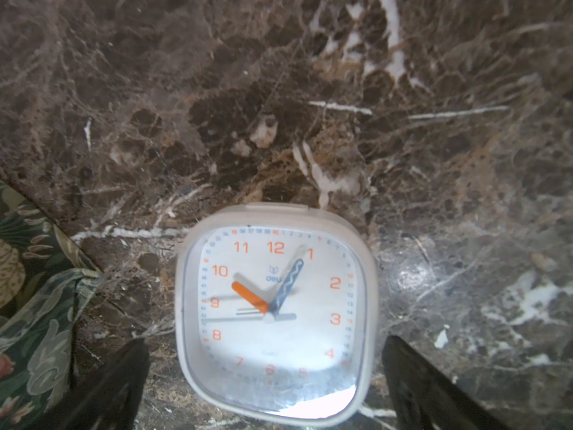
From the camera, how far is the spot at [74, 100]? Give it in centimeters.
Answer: Around 13.2 cm.
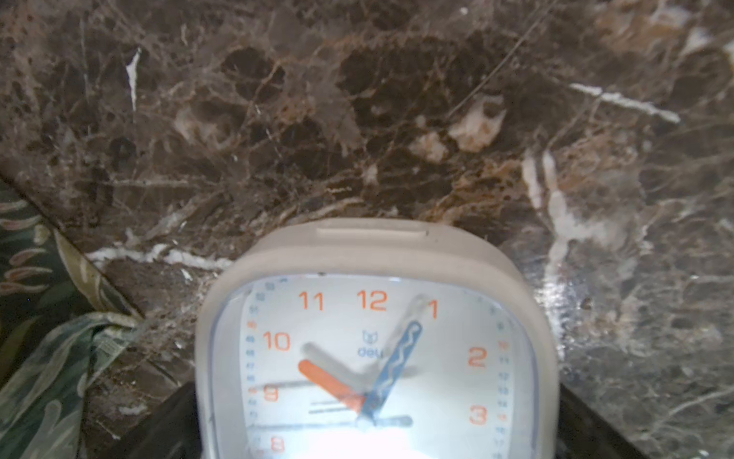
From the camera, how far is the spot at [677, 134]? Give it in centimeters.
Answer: Around 8.8 cm.
